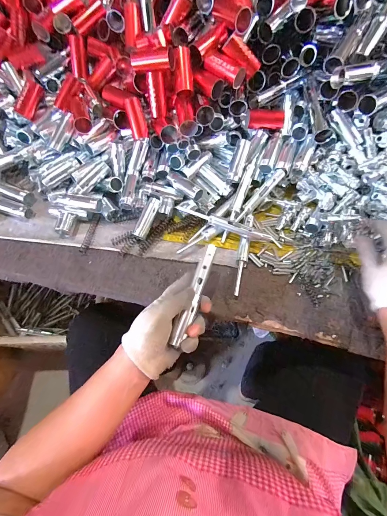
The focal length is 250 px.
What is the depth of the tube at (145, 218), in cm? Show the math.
Endpoints: (156, 198), (137, 239)
Physical span ≈ 7.4 cm
Apparent span = √((156 - 137)² + (239 - 198)²) = 45 px
Distance = focal length × physical span / apparent span = 250 × 7.4 / 45 = 41.1 cm
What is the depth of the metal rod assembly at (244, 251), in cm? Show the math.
Endpoints: (248, 214), (237, 297)
Physical span ≈ 13.6 cm
Apparent span = √((248 - 237)² + (297 - 214)²) = 84 px
Distance = focal length × physical span / apparent span = 250 × 13.6 / 84 = 40.5 cm
